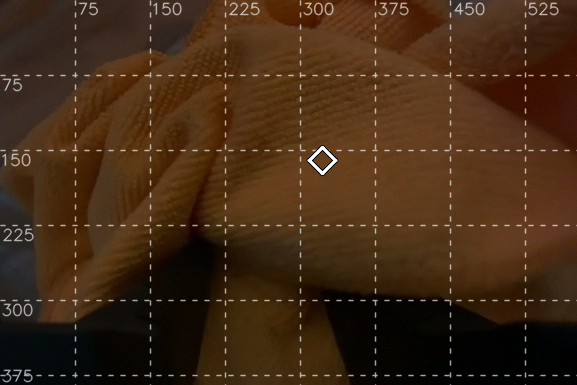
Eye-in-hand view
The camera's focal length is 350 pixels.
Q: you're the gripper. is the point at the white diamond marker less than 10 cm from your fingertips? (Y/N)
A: Y.
